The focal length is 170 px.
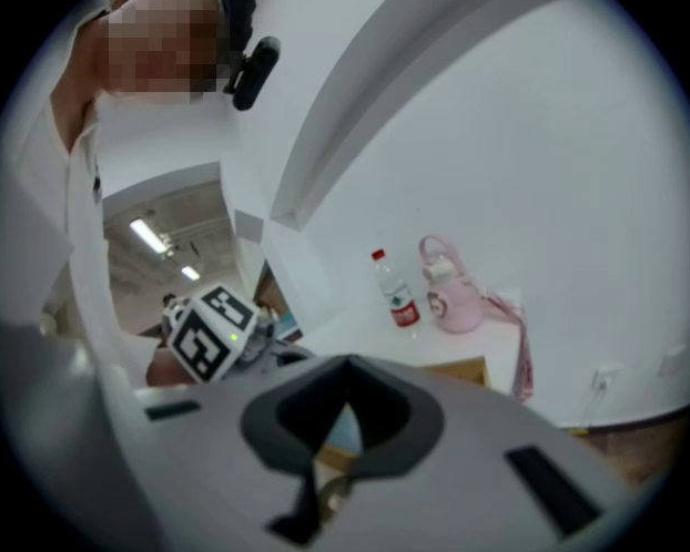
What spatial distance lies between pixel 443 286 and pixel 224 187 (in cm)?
146.1

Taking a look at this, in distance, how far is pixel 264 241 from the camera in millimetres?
1142

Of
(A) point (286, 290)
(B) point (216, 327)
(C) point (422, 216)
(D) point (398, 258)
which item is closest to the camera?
(B) point (216, 327)

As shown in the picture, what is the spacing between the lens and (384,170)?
478 millimetres

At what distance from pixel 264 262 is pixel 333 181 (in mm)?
1379

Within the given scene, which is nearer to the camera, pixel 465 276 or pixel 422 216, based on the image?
pixel 465 276

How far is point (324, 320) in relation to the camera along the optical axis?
100.3 cm

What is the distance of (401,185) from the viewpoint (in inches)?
18.19

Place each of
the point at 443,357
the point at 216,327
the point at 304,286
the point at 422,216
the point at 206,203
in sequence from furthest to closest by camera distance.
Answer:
the point at 206,203 > the point at 304,286 > the point at 422,216 > the point at 443,357 > the point at 216,327

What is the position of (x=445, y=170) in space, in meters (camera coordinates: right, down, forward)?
(0.257, -0.272, 0.351)

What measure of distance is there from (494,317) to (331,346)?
484 millimetres

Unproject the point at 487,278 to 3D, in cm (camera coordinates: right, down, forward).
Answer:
(38.1, 0.7, 37.0)

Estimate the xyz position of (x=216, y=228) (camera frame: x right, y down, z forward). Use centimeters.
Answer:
(-275.7, -102.0, 303.4)

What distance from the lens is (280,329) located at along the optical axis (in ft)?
4.767

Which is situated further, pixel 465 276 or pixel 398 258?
pixel 398 258

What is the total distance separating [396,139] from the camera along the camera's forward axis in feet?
1.320

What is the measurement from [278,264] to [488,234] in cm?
105.0

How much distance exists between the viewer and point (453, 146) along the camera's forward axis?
30.9 centimetres

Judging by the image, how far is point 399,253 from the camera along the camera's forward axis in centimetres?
56.6

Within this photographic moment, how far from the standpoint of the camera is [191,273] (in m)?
3.989

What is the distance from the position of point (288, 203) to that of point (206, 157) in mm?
799

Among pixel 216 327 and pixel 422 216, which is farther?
pixel 422 216

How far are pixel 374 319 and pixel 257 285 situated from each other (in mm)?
2882
